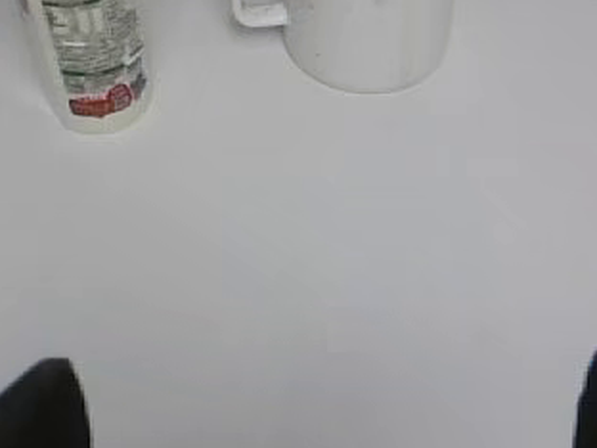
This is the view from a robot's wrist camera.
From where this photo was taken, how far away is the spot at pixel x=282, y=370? Approximately 38.6 centimeters
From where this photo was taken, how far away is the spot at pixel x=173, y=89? Approximately 48.5 centimeters
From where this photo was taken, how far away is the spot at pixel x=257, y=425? Approximately 37.2 centimeters
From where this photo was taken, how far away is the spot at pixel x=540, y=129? Approximately 47.0 centimeters
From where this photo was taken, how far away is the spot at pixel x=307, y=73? Approximately 49.3 centimeters
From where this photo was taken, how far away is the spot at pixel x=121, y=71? Approximately 44.0 centimeters
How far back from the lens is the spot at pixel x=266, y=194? Approximately 44.3 centimeters
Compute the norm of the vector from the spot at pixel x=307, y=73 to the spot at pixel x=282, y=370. Approximately 17.5 centimeters
